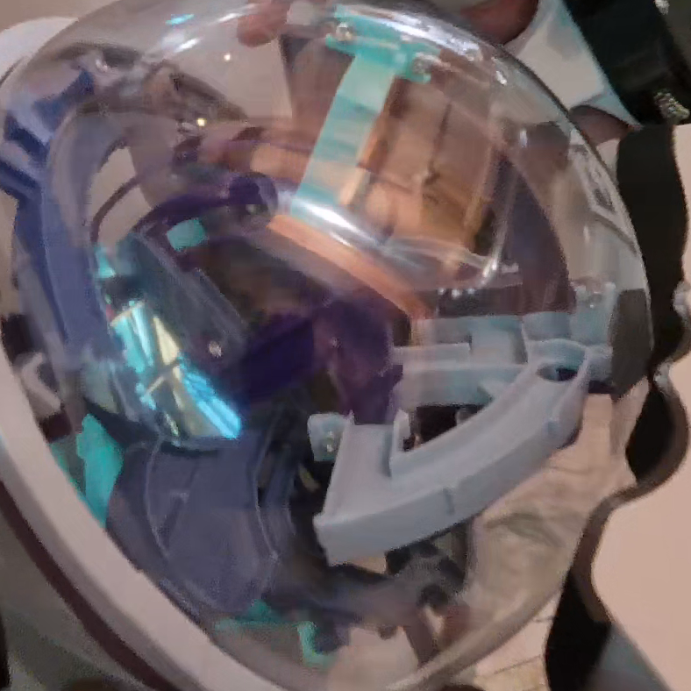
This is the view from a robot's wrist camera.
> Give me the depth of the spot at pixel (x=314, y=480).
11.1 cm
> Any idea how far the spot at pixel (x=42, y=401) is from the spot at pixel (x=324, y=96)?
7.2 cm
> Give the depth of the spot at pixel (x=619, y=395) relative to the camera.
13.1 cm
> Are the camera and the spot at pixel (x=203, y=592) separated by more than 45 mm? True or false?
True
